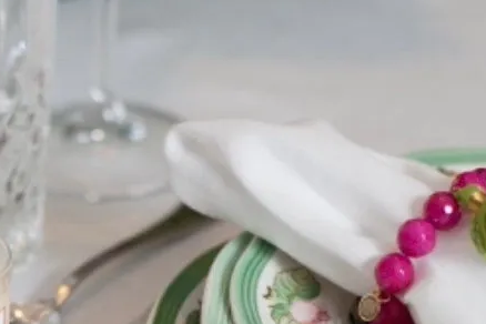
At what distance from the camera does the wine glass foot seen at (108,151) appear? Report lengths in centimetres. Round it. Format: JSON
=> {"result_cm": 98}
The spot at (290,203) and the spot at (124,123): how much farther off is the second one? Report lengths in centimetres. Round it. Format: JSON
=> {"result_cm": 22}
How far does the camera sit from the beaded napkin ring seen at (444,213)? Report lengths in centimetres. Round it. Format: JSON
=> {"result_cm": 77}
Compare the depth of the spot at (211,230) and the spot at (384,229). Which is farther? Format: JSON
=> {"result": "spot at (211,230)"}
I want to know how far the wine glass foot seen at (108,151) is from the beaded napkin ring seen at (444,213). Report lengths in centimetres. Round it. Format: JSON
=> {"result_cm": 26}
